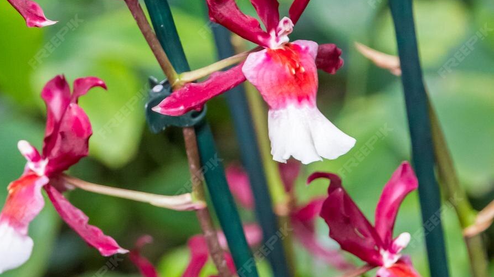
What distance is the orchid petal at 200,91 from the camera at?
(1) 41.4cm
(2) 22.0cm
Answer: (1)
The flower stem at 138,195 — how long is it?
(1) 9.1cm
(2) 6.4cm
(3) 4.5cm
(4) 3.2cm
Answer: (3)
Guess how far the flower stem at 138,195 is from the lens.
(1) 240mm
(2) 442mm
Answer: (2)
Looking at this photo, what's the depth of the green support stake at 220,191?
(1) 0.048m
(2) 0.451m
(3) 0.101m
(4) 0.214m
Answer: (2)
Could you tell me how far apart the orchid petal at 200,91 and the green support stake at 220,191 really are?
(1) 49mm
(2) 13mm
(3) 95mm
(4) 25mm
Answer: (1)
